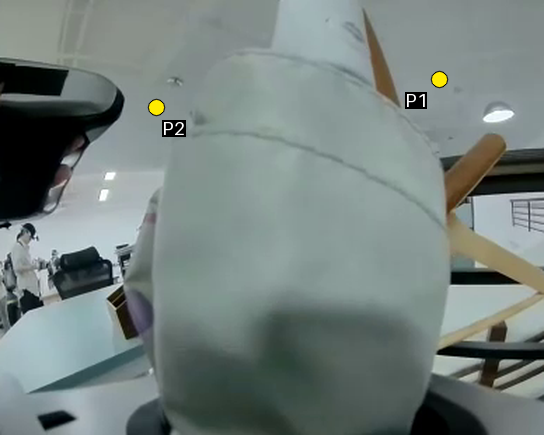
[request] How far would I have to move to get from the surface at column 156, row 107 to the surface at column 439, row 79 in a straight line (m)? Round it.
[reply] 4.6
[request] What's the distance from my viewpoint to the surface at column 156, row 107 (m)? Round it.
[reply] 3.0
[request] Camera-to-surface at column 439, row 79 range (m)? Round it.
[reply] 2.8
